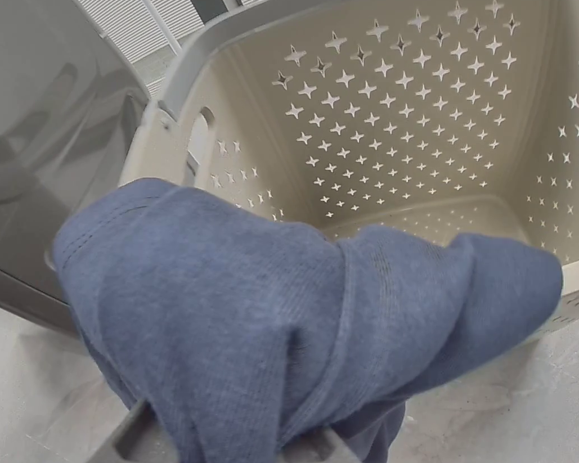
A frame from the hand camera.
greater camera distance (the surface at (x=449, y=107), the surface at (x=44, y=93)) ... the surface at (x=449, y=107)
the surface at (x=250, y=66) observed depth ... 24.3 cm
distant one of the surface at (x=472, y=159), the surface at (x=167, y=137) ... the surface at (x=472, y=159)
spatial distance the surface at (x=167, y=137) to the surface at (x=44, y=93) ... 20.5 cm
farther of the surface at (x=76, y=400) and the surface at (x=448, y=37) ... the surface at (x=76, y=400)
the surface at (x=449, y=107) ↔ the surface at (x=76, y=400) distance ... 76.1 cm
the surface at (x=448, y=37) to the surface at (x=250, y=66) dist ... 19.2 cm
